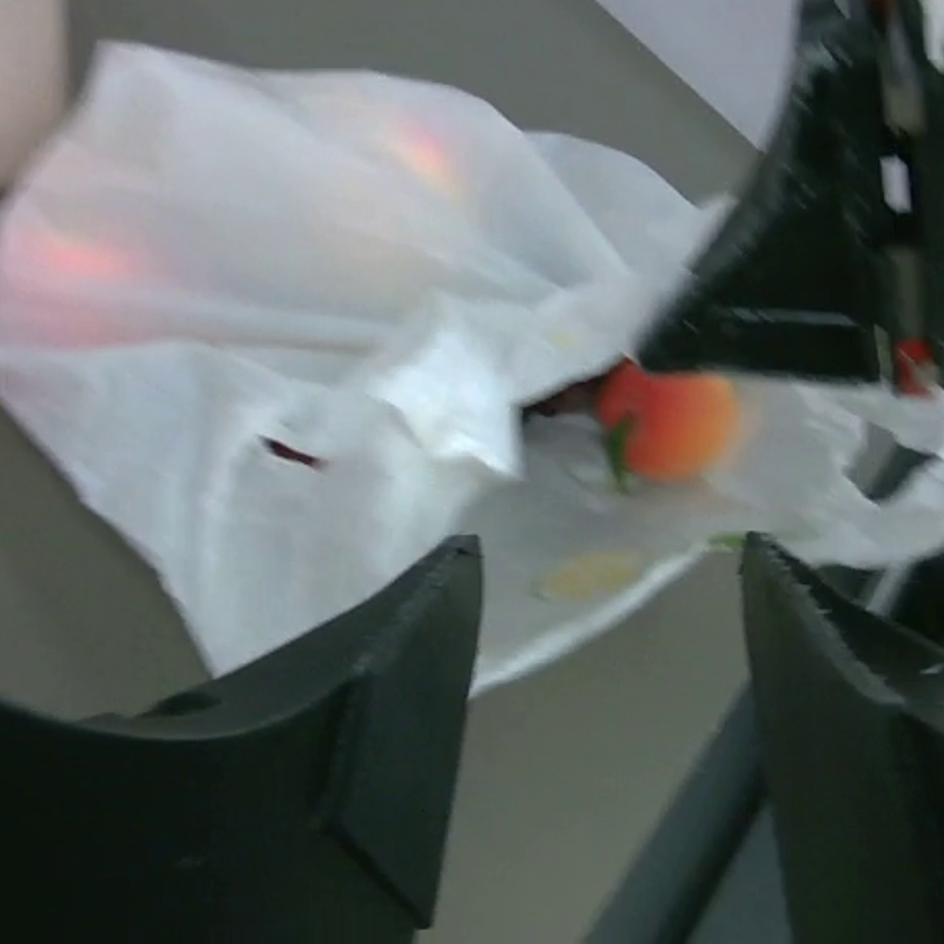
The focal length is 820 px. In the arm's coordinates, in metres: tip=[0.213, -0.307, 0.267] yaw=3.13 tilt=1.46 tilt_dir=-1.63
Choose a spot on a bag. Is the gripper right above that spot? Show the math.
Bag: at (306, 304)
Spot straight below the gripper: (374, 790)
Gap right in the picture ≈ -0.069 m
Gap up in the picture ≈ 0.170 m
Picture right, in the arm's axes = (cos(yaw), sin(yaw)) = (cos(3.13), sin(3.13)) = (-1.000, 0.012)
Picture up, in the arm's axes = (-sin(yaw), cos(yaw)) = (-0.012, -1.000)
Move = gap right × picture right + gap up × picture up = -0.069 × (-1.000, 0.012) + 0.170 × (-0.012, -1.000) = (0.067, -0.171) m
New position = tip + move = (0.213, -0.307) + (0.067, -0.171) = (0.280, -0.478) m
Distance to move = √(0.067² + (-0.171)²) = 0.184 m
Lined up (within 0.02 m)? 0.184 ≥ 0.02, so no
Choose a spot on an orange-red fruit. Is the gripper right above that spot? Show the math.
Orange-red fruit: at (670, 420)
Spot straight below the gripper: (374, 790)
Gap right in the picture ≈ 0.117 m
Gap up in the picture ≈ 0.182 m
Picture right, in the arm's axes = (cos(yaw), sin(yaw)) = (cos(3.13), sin(3.13)) = (-1.000, 0.012)
Picture up, in the arm's axes = (-sin(yaw), cos(yaw)) = (-0.012, -1.000)
Move = gap right × picture right + gap up × picture up = 0.117 × (-1.000, 0.012) + 0.182 × (-0.012, -1.000) = (-0.119, -0.181) m
New position = tip + move = (0.213, -0.307) + (-0.119, -0.181) = (0.094, -0.488) m
Distance to move = √((-0.119)² + (-0.181)²) = 0.217 m
Lined up (within 0.02 m)? 0.217 ≥ 0.02, so no
